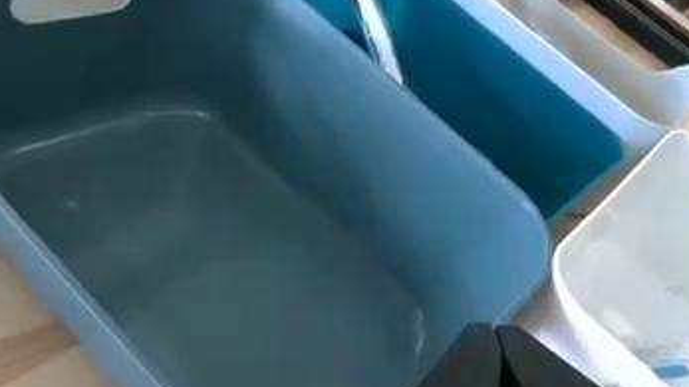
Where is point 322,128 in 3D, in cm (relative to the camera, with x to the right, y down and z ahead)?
(-0.9, -2.8, 29.2)

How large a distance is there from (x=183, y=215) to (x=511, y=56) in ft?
0.654

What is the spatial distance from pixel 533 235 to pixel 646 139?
0.439ft

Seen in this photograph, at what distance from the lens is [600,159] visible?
33.9 cm

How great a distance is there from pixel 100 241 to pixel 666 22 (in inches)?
25.18

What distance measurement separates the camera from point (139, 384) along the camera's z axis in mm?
192

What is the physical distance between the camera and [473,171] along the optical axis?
25.0 cm

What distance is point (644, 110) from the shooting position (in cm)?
44.1

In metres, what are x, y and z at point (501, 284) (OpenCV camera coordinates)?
(0.062, 0.036, 0.245)

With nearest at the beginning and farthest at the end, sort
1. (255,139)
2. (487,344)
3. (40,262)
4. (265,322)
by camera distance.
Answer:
(487,344)
(40,262)
(265,322)
(255,139)

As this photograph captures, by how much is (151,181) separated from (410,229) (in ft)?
0.364

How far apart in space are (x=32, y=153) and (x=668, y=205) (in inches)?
12.54

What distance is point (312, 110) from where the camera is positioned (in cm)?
29.3

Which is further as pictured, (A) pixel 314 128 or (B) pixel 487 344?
(A) pixel 314 128

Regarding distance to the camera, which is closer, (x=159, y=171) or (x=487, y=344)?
(x=487, y=344)

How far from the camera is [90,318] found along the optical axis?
0.624 feet

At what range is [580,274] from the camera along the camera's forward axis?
1.119 feet

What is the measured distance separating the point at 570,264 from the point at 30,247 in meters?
0.261

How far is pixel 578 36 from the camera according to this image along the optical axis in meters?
0.461

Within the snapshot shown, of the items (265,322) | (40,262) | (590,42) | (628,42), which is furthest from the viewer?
(628,42)

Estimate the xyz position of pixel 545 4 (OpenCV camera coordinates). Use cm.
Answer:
(14.9, -14.0, 47.4)

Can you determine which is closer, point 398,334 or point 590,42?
point 398,334

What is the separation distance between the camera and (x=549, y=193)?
0.365 m
